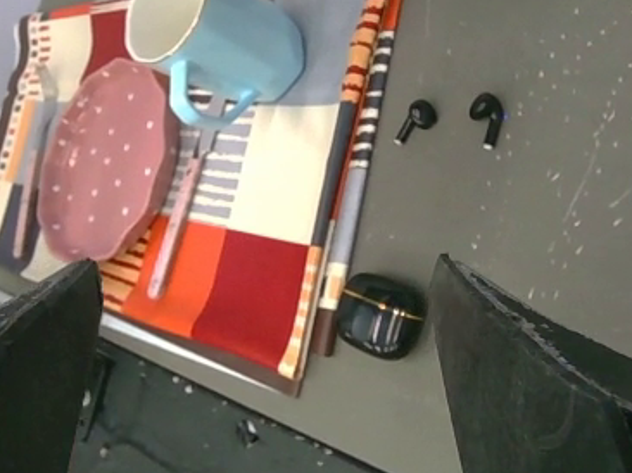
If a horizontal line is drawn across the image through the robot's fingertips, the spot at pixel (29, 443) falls below it.
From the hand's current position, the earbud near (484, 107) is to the right.
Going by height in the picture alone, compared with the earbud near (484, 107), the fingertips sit lower.
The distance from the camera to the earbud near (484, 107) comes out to 0.38 metres.
